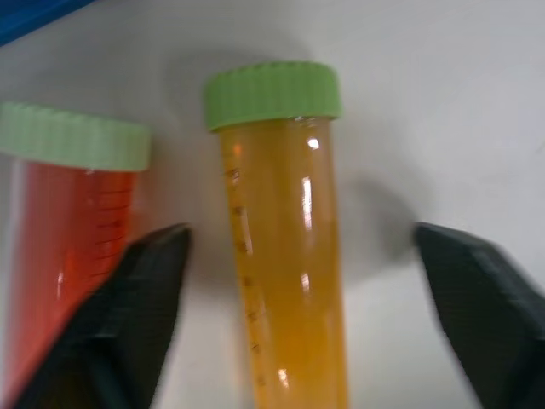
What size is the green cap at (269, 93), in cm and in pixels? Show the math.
Real size ≈ 3.5 cm
Opposite edges: (205, 100), (338, 86)
Size in the image = √((338 − 205)² + (100 − 86)²) = 134 px
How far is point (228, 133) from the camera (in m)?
0.089
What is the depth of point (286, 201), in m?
0.087
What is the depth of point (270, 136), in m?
0.084
